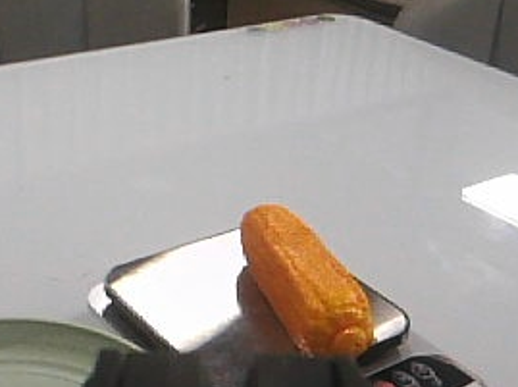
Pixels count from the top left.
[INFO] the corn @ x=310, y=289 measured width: 4 centimeters
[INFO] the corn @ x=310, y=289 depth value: 49 centimeters
